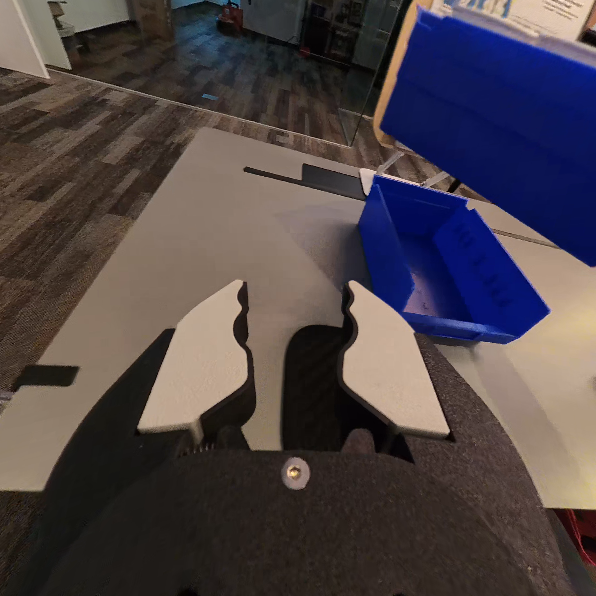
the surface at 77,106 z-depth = 201 cm
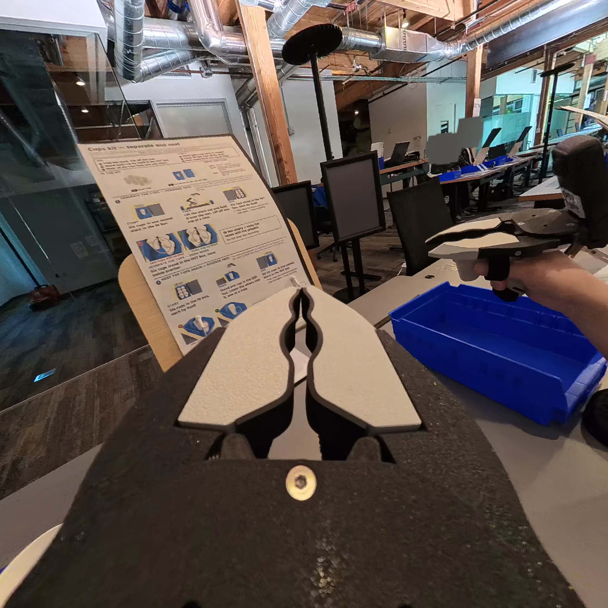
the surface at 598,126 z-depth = 450 cm
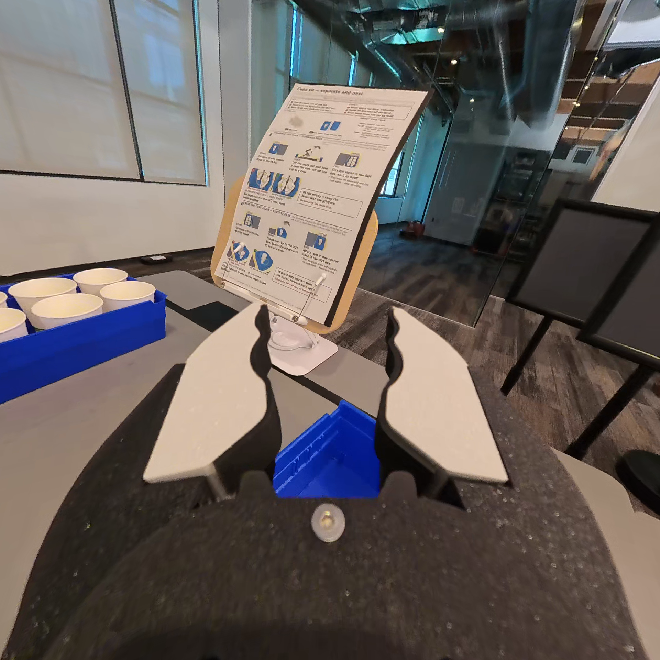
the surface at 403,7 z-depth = 293 cm
